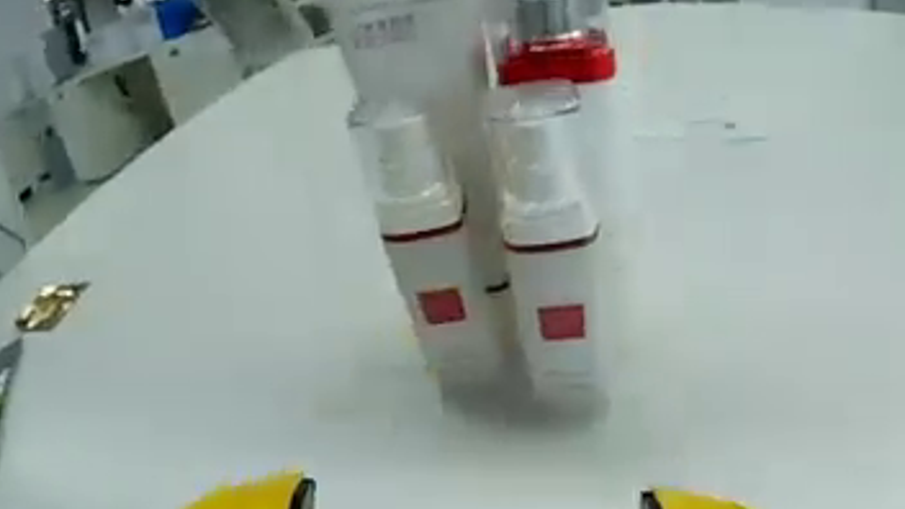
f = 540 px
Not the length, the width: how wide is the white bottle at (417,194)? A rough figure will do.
around 26 millimeters

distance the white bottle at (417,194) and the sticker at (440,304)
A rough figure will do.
around 40 millimeters

